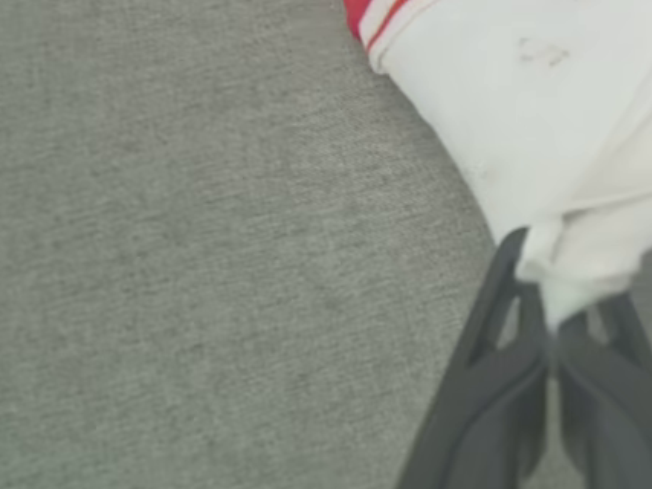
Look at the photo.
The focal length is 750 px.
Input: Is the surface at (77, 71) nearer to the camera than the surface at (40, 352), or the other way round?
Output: The surface at (40, 352).
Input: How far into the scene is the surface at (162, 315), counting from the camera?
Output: Around 7.9 inches.
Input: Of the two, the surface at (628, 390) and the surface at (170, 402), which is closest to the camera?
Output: The surface at (628, 390).
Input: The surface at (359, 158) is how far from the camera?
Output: Around 8.1 inches.
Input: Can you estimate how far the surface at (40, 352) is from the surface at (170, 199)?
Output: Around 1.8 inches.
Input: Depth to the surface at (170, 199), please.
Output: Around 8.4 inches.
